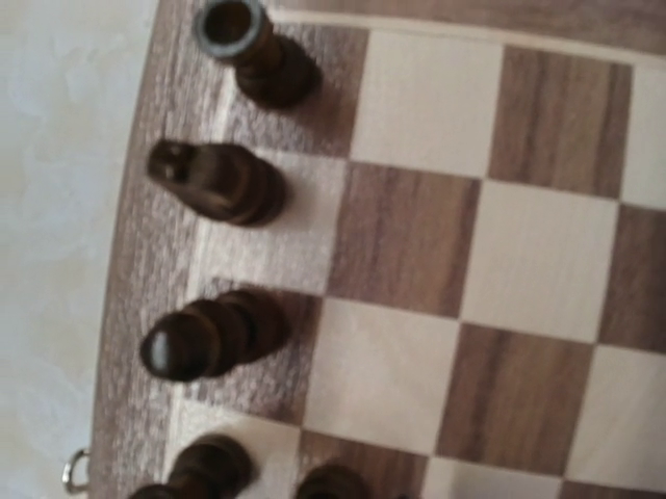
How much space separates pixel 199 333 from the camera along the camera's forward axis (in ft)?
0.28

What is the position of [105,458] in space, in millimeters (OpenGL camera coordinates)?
(-58, -55, -128)

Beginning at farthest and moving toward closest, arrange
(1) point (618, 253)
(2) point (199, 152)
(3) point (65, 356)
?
1. (3) point (65, 356)
2. (1) point (618, 253)
3. (2) point (199, 152)

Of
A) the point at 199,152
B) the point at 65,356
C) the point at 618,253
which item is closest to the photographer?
the point at 199,152

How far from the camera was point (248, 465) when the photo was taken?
4.68 inches

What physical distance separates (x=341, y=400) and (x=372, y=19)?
0.284 ft

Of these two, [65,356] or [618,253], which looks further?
[65,356]

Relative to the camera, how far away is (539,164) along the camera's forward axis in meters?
0.11

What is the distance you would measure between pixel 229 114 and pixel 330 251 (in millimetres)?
40

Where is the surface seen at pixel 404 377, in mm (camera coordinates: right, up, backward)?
(17, -28, -113)

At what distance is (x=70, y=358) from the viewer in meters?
0.16

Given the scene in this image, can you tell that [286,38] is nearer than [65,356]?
Yes

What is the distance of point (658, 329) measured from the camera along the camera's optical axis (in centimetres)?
10.3

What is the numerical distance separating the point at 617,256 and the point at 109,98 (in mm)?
148

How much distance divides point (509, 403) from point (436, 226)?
4.2 cm

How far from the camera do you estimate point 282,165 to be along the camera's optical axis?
0.12 meters

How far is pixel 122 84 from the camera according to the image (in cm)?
15.5

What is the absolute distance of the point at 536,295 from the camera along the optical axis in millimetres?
108

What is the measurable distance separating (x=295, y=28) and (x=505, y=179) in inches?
2.33

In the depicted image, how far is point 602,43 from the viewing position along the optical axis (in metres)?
0.10

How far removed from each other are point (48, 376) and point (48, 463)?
0.03 m

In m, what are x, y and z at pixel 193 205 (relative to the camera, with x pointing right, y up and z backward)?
(-0.025, 0.008, -0.097)

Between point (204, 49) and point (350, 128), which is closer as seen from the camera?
point (204, 49)
